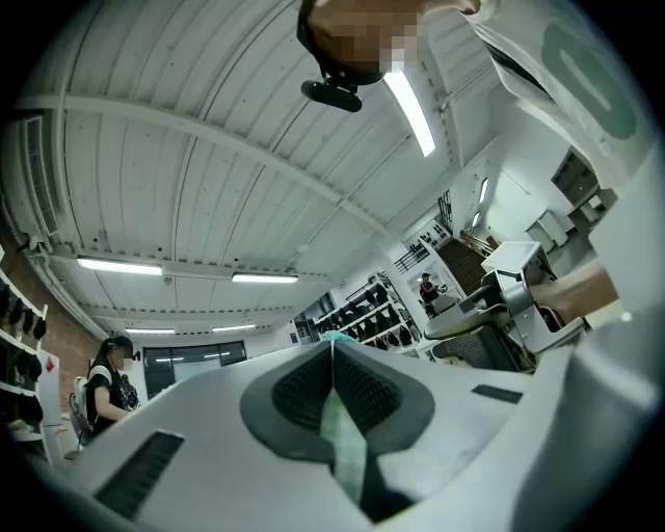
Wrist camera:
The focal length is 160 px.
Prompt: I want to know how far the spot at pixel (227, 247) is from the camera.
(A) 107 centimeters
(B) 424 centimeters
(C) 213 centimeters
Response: C

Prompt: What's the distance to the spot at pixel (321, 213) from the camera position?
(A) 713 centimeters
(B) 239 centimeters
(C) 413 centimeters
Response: B

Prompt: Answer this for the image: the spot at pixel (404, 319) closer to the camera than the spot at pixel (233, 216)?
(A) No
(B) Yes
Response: A

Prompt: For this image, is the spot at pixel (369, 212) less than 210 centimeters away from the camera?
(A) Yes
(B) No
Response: B

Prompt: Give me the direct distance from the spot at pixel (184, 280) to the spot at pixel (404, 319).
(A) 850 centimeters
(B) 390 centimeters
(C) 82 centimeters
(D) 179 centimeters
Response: B

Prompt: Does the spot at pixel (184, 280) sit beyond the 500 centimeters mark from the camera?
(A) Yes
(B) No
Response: B

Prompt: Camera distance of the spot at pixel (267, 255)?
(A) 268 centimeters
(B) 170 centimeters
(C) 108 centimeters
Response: A

